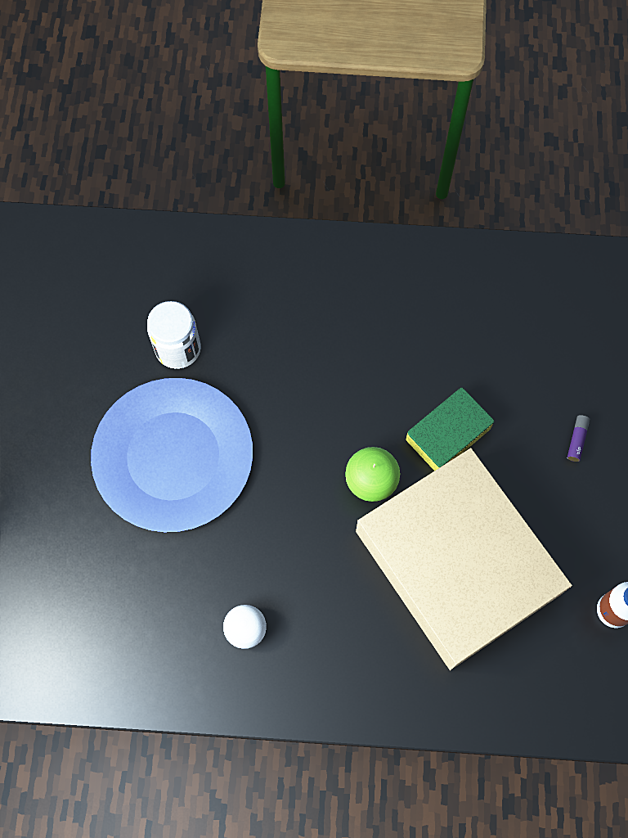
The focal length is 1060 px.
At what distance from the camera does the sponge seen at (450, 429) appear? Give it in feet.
Estimated at 4.9 ft.
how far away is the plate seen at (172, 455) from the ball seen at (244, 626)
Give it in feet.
I'd say 0.9 ft.
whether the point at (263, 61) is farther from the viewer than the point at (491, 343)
yes
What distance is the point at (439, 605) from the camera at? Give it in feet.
Somewhere near 4.5 ft.
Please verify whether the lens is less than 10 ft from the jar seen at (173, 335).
yes
